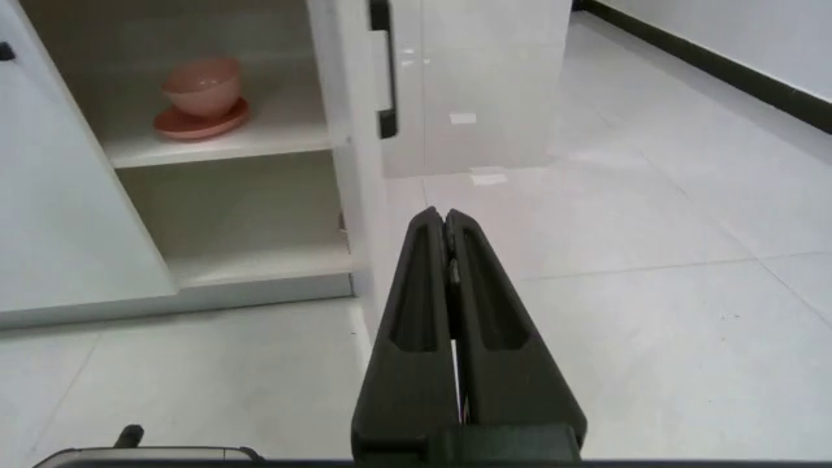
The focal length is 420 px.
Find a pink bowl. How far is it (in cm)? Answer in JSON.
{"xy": [212, 102], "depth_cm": 75.6}
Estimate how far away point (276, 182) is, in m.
1.081
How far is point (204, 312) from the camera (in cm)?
95.9
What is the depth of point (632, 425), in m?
0.751
